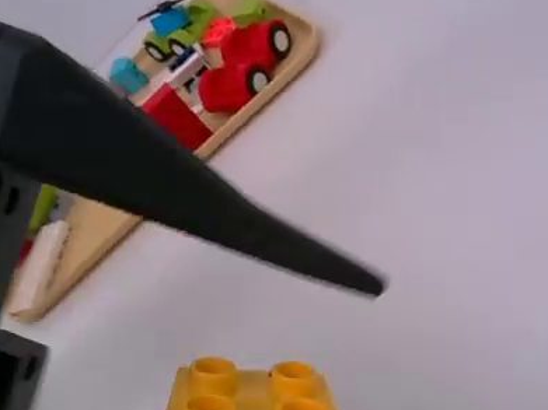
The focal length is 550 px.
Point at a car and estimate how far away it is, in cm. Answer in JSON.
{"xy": [254, 49], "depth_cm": 46.1}
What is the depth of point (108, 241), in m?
0.47
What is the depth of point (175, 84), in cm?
49.6
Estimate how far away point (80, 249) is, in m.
0.51
